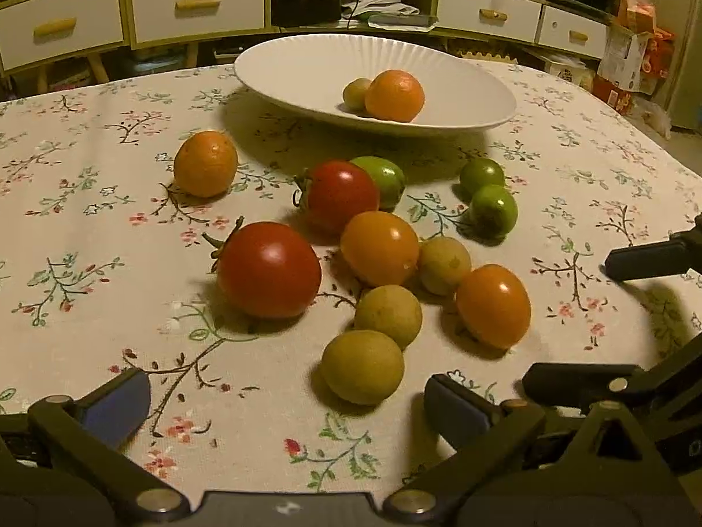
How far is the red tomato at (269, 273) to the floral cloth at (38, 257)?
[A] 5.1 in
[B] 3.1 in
[A] 5.1 in
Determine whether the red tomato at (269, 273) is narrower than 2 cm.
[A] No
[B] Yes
[A] No
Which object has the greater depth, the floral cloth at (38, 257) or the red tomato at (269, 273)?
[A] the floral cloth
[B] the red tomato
[A] the floral cloth
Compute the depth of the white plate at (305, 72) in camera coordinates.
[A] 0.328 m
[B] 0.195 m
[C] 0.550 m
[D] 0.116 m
[A] 0.328 m
